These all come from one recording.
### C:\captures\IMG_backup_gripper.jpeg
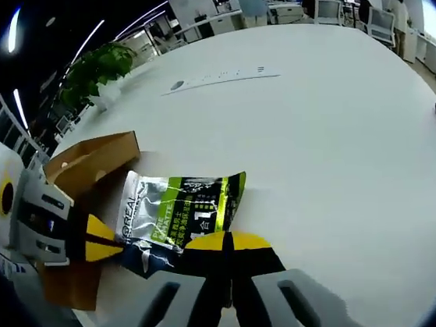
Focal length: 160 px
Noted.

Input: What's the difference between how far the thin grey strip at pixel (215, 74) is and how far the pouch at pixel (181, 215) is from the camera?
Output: The thin grey strip at pixel (215, 74) is 187 mm farther back.
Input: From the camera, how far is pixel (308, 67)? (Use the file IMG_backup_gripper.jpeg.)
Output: It's about 248 mm away.
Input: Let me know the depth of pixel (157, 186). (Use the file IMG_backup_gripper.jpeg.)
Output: Its depth is about 183 mm.
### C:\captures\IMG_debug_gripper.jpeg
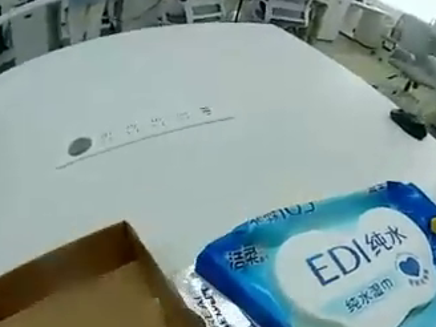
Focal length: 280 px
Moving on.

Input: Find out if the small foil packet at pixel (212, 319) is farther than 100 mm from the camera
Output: yes
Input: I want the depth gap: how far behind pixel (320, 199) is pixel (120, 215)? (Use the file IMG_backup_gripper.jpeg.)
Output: 45 mm.
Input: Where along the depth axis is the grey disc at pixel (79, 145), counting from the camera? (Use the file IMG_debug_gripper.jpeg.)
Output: Approximately 398 mm.
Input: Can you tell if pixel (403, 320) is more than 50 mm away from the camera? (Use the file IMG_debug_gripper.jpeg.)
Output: yes
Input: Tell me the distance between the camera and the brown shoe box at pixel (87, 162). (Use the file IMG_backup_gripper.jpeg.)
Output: Somewhere near 155 mm.
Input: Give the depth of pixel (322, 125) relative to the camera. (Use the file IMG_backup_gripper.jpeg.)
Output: I'd say 167 mm.
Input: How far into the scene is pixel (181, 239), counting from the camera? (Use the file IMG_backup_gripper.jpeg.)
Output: Roughly 140 mm.
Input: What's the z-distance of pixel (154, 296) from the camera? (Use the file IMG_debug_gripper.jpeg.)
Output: It's 193 mm away.
